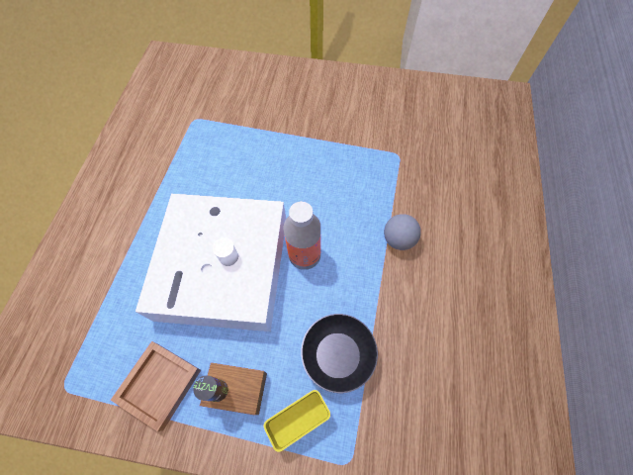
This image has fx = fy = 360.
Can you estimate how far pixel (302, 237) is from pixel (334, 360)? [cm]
Approximately 18.3cm.
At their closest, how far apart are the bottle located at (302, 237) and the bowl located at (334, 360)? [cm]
Approximately 8.6cm.
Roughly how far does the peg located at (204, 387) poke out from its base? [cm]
Approximately 6.0cm.
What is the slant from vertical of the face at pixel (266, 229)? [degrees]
Approximately 90°.
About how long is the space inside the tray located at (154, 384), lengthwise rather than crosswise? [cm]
Approximately 6.9cm.
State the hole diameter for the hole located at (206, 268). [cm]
Approximately 1.6cm.
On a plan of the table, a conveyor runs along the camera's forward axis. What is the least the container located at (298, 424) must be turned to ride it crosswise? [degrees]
Approximately 31°.
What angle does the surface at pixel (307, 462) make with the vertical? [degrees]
Approximately 90°.
